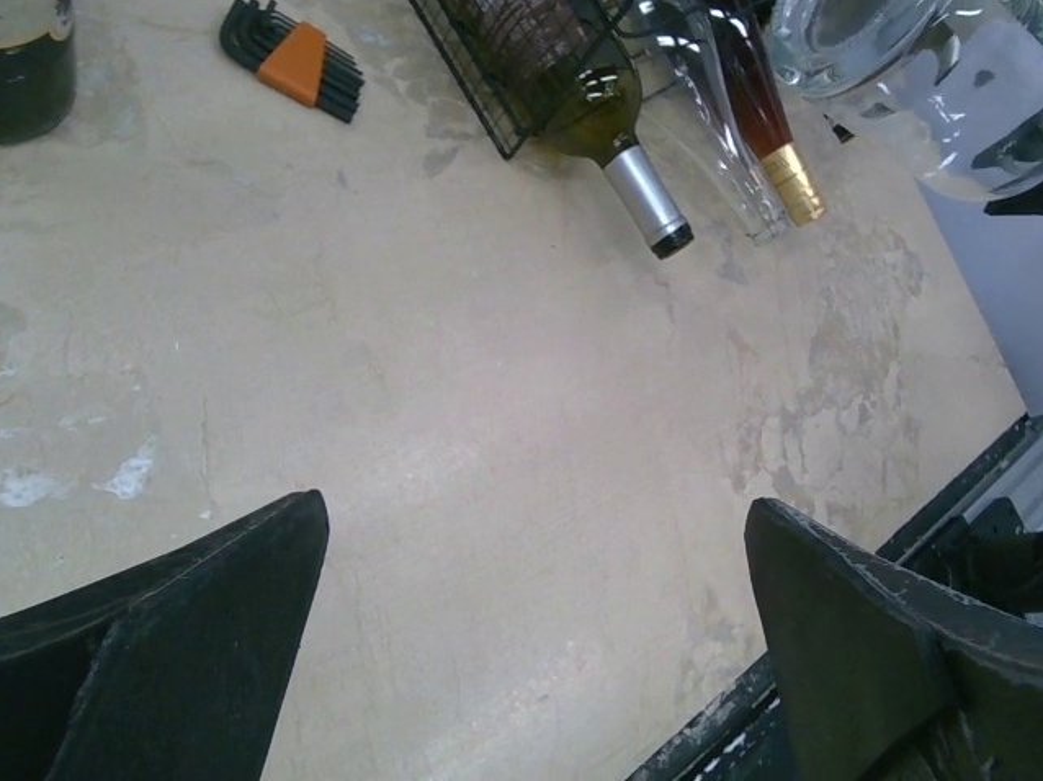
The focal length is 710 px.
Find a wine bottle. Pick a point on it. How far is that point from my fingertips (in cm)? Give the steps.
Where the fingertips would meet: pixel (534, 508), depth ~ 14.8 cm
Wine bottle: pixel (563, 69), depth ~ 41.9 cm
Ahead = object depth - fingertip depth = 41.9 - 14.8 = 27.1 cm
Right of the fingertips ~ 0.3 cm
Down from the fingertips ~ -21.7 cm
Total distance = sqrt(ahead**2 + right**2 + down**2) = sqrt(27.1**2 + 0.3**2 + (-21.7)**2) = 34.7 cm
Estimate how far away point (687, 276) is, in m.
0.53
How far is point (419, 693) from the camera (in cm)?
34.1
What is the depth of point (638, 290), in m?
0.50
